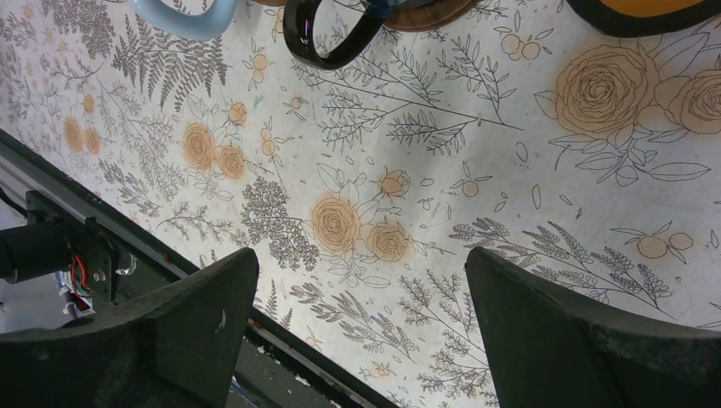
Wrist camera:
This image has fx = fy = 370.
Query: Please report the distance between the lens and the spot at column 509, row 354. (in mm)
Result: 106 mm
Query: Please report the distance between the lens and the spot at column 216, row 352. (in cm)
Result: 10.7 cm
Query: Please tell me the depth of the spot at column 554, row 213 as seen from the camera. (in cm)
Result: 18.9 cm
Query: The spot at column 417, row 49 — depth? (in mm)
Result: 206 mm
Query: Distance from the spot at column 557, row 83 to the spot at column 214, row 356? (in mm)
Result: 186 mm
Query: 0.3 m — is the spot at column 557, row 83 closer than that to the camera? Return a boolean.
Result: true
